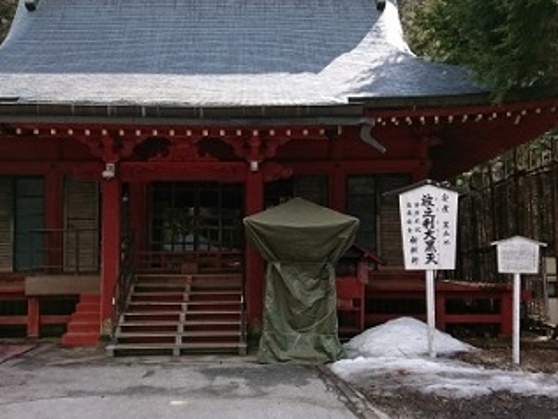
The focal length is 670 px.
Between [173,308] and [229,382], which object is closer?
[229,382]

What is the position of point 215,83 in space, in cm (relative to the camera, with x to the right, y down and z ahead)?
(-110, -217, 1164)

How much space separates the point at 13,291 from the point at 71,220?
1.72m

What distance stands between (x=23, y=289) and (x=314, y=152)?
572 cm

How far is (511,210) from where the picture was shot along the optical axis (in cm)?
1417

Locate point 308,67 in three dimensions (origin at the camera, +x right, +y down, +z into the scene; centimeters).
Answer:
(56, -271, 1304)

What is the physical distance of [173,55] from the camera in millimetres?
13725

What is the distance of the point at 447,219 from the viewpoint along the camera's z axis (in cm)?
930

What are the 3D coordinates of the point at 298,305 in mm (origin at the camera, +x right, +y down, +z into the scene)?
(256, 1300, 9075)

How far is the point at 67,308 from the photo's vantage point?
11.7 m

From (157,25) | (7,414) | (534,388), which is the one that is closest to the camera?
(7,414)

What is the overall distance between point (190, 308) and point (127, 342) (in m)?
1.24

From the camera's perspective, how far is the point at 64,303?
38.3ft

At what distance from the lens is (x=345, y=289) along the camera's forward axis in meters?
10.3

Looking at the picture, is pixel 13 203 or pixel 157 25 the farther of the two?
pixel 157 25

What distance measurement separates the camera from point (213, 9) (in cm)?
1621

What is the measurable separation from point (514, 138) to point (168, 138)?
610 cm

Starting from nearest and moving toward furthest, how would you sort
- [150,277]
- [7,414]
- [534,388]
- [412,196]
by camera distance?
[7,414]
[534,388]
[412,196]
[150,277]

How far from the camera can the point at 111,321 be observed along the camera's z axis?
10.1m

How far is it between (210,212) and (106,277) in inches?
130

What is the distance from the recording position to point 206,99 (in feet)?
33.1

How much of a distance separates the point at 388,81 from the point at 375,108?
1.30 meters
